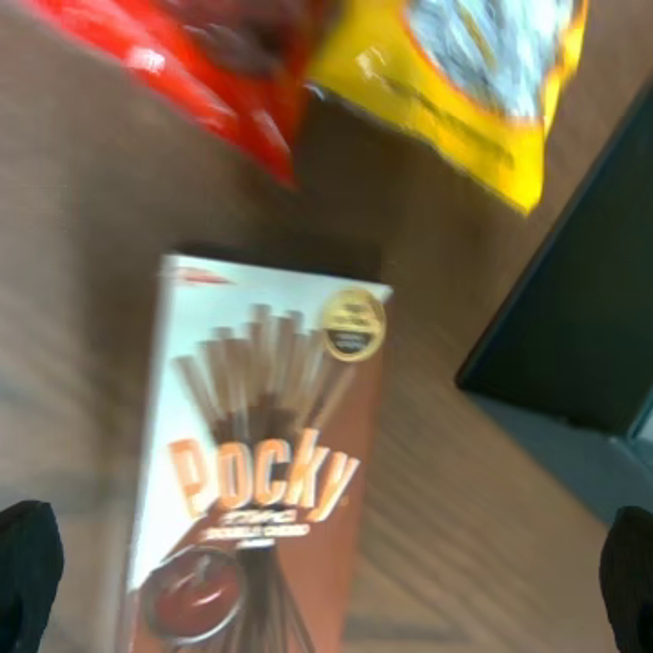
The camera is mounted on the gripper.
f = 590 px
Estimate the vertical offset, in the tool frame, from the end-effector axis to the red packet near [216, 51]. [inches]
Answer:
Up 2.7 inches.
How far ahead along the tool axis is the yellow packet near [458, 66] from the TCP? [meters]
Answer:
0.156 meters.
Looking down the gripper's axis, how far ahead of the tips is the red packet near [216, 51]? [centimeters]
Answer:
10.9 centimeters.
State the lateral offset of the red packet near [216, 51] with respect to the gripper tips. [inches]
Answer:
Left 1.2 inches.
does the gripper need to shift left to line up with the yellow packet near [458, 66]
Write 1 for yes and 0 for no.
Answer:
0
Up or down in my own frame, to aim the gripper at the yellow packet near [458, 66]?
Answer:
Up.
